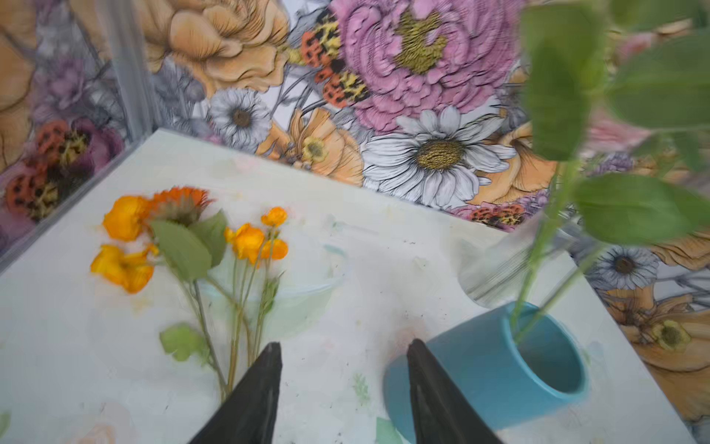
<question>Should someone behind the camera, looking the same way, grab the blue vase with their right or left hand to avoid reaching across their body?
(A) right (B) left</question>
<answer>A</answer>
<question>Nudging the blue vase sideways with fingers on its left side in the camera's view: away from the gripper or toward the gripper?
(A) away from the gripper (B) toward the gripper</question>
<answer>A</answer>
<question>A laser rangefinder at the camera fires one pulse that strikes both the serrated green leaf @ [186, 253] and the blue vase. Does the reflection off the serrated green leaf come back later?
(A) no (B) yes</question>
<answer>B</answer>
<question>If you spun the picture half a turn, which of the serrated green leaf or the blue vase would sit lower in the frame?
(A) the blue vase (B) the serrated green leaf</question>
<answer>B</answer>
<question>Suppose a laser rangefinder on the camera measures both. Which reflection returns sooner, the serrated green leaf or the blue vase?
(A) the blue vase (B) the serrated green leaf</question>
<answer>A</answer>
